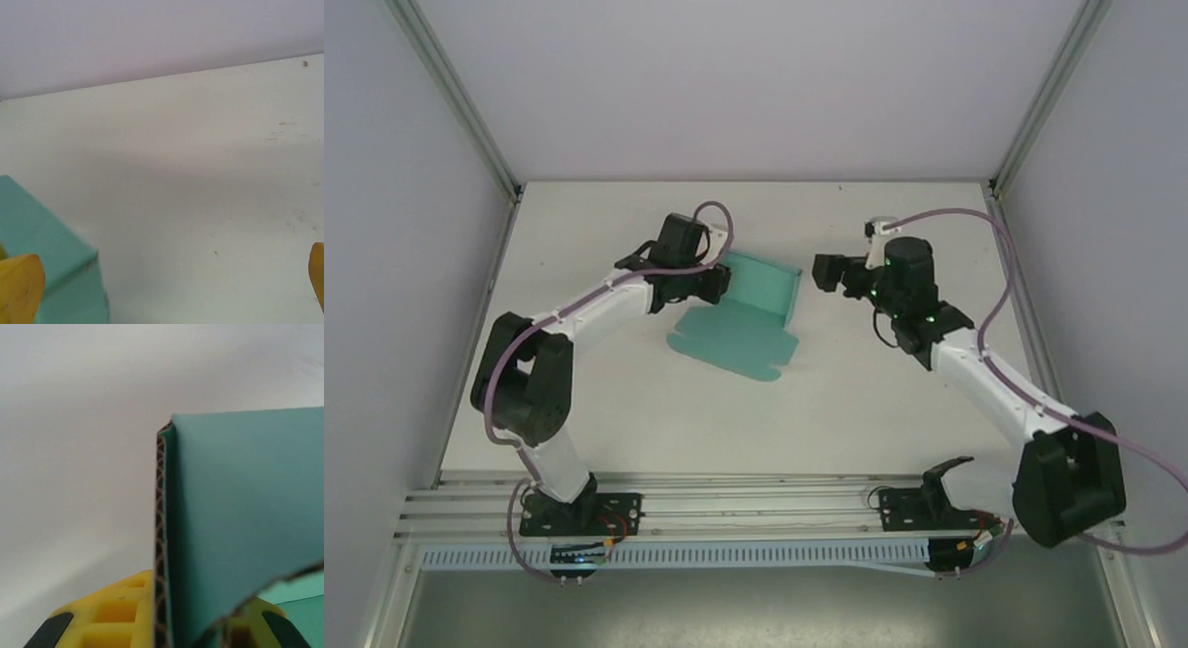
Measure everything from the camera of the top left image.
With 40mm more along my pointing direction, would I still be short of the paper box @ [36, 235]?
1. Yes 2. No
1. Yes

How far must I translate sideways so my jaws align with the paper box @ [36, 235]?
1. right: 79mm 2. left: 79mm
2. left: 79mm

